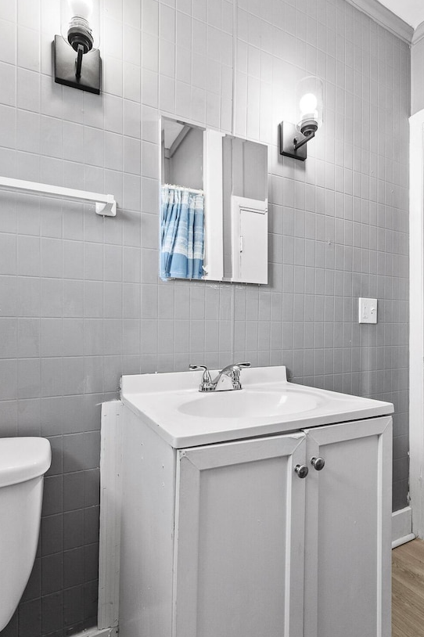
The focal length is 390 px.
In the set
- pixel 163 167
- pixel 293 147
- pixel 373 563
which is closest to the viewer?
pixel 373 563

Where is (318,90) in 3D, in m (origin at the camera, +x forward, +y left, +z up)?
(1.46, -0.40, 0.85)

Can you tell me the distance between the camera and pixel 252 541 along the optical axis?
823 mm

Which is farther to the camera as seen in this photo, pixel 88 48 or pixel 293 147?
pixel 293 147

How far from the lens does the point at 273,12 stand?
1.49 meters

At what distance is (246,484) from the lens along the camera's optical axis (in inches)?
32.1

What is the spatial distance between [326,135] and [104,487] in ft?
5.07

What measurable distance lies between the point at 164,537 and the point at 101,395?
49 centimetres

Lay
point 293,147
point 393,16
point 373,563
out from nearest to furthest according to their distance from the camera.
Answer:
1. point 373,563
2. point 293,147
3. point 393,16

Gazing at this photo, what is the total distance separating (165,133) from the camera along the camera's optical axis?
1236 millimetres

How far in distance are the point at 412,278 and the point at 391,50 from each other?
3.60 feet

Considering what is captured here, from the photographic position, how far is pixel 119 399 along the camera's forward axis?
1175 millimetres

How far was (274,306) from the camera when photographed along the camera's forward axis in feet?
4.77

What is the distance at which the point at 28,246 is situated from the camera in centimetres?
106

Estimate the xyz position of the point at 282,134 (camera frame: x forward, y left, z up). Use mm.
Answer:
(1464, -263, 686)

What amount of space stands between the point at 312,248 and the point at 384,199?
0.55m

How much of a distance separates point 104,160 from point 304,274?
83 cm

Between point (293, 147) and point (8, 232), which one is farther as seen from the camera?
point (293, 147)

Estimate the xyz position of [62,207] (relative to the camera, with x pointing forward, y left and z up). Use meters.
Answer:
(1.10, 0.41, 0.31)

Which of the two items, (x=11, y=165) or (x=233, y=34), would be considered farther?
(x=233, y=34)

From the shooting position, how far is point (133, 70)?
3.93ft

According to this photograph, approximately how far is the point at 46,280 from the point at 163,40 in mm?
847

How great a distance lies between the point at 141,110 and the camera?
1209 mm
